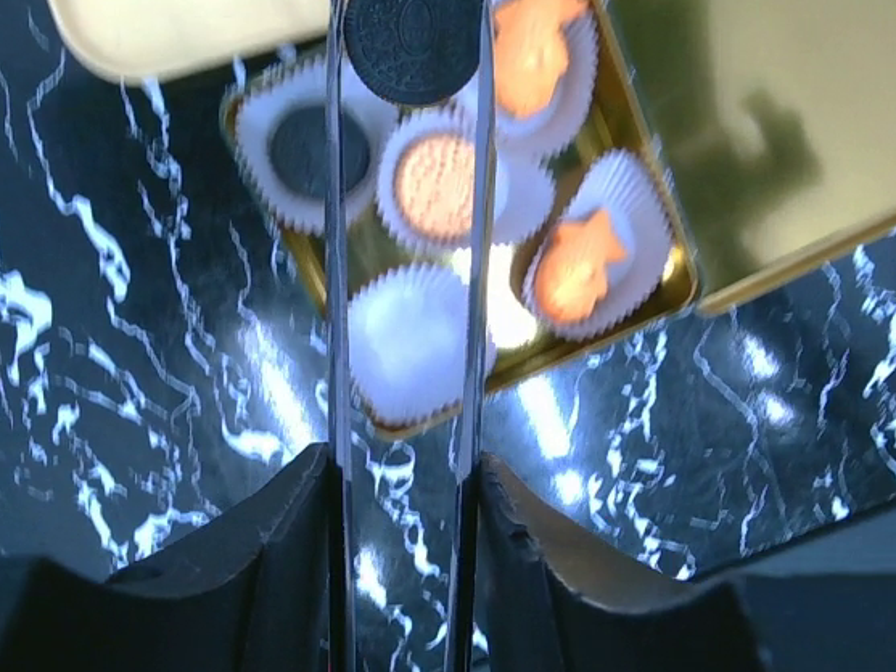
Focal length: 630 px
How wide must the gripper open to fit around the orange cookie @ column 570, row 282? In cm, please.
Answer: 3.5
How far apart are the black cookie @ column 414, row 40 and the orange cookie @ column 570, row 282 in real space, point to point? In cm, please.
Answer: 18.8
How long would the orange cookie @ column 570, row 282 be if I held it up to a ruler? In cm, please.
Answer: 5.8
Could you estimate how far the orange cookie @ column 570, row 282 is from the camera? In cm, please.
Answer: 30.5
